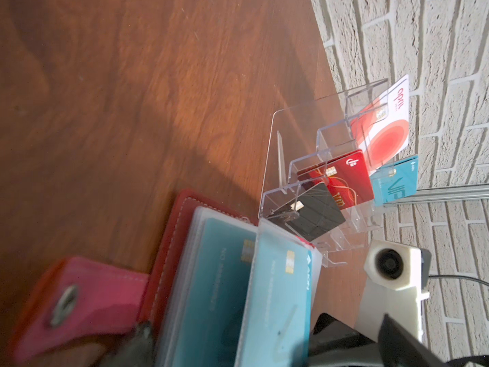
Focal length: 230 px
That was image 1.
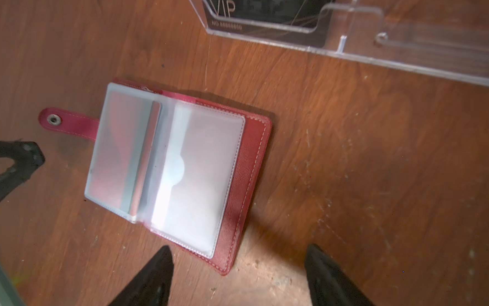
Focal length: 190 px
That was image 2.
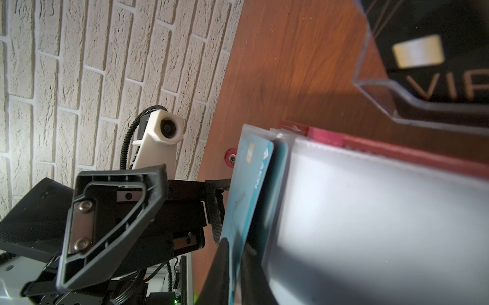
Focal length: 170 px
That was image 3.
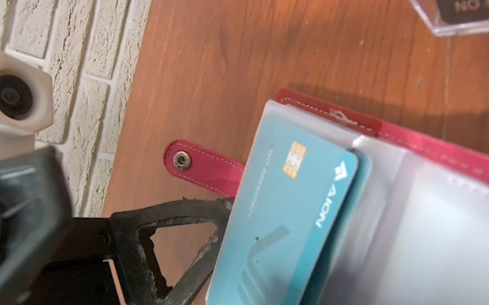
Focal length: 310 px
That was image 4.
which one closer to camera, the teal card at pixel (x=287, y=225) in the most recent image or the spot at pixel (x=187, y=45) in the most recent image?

the teal card at pixel (x=287, y=225) in the most recent image

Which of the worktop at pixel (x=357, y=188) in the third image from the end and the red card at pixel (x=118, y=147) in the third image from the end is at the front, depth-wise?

the worktop

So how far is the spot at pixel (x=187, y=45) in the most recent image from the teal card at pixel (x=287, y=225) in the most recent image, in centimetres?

22.4 cm

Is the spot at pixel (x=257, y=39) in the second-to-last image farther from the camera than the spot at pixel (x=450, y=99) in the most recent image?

yes

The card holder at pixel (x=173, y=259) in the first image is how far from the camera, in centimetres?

11.0 cm

